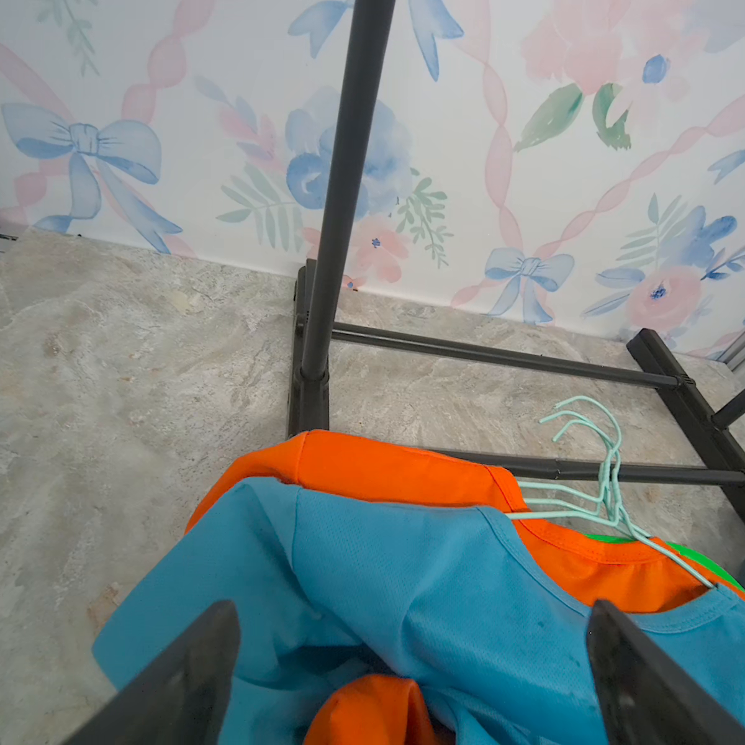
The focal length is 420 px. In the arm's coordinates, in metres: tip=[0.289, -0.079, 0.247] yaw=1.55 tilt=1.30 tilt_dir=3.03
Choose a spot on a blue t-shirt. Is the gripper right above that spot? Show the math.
Blue t-shirt: at (416, 593)
Where the gripper would land: (322, 728)
Error right in the image ≈ 0.034 m
Error up in the image ≈ 0.047 m
Image right, in the arm's axes = (cos(yaw), sin(yaw)) = (cos(1.55), sin(1.55)) = (0.021, 1.000)
Image up, in the arm's axes = (-sin(yaw), cos(yaw)) = (-1.000, 0.021)
Move = error right * image right + error up * image up = 0.034 * (0.021, 1.000) + 0.047 * (-1.000, 0.021) = (-0.046, 0.035) m
Goal = tip + move = (0.289, -0.079) + (-0.046, 0.035) = (0.243, -0.044) m
Distance to move = sqrt((-0.046)^2 + 0.035^2) = 0.058 m
Lined up (within 0.02 m)? 0.058 >= 0.02, so no
